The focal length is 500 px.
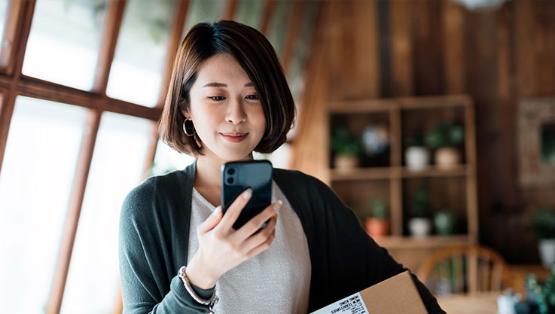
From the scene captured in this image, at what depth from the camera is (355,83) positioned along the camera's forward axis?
15.6 feet

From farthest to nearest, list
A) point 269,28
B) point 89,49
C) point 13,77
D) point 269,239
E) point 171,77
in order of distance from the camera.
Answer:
point 269,28
point 89,49
point 13,77
point 171,77
point 269,239

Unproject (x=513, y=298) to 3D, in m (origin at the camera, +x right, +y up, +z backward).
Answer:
(1.09, -0.65, -2.29)

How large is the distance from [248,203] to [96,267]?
7.96 feet

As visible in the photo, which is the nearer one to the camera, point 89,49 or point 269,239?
point 269,239

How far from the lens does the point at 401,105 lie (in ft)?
14.3

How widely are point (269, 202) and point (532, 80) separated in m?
4.27

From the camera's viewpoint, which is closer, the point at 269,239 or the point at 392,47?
the point at 269,239

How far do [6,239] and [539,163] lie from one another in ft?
13.3

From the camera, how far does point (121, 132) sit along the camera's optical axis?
284cm

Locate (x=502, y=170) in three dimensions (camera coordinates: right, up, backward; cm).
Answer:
(199, -12, -438)

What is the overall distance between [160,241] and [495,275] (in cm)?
383

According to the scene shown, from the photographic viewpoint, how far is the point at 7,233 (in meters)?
2.28

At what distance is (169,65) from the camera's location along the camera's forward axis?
9.53 feet

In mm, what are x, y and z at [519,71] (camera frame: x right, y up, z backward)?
(2144, 759, -4379)

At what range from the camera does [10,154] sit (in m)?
2.20

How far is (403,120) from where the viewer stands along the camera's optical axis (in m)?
4.58

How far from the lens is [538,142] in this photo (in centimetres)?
429

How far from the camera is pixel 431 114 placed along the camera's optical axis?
4535 millimetres

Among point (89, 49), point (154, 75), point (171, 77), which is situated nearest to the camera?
point (171, 77)

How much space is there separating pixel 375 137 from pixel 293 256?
373cm

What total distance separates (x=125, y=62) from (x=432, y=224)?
3.00m

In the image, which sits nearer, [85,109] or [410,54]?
[85,109]
